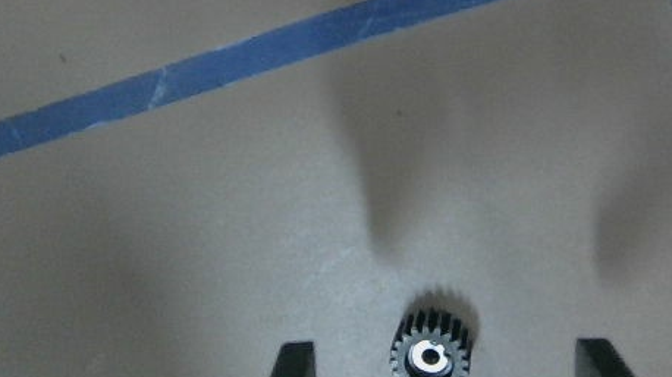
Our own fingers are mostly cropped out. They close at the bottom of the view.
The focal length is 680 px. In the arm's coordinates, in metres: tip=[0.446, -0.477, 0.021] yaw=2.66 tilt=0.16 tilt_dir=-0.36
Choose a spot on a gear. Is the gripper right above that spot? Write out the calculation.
Gear: at (430, 352)
Where the gripper would land: (451, 330)
Error right in the picture ≈ -0.006 m
Error up in the picture ≈ -0.008 m
Picture right, in the arm's axes = (cos(yaw), sin(yaw)) = (cos(2.66), sin(2.66)) = (-0.886, 0.463)
Picture up, in the arm's axes = (-sin(yaw), cos(yaw)) = (-0.463, -0.886)
Move = error right × picture right + error up × picture up = -0.006 × (-0.886, 0.463) + (-0.008) × (-0.463, -0.886) = (0.009, 0.004) m
Target = tip + move = (0.446, -0.477) + (0.009, 0.004) = (0.455, -0.473) m
Distance to move = √(0.009² + 0.004²) = 0.010 m
Lined up (within 0.02 m)? 0.010 < 0.02, so yes
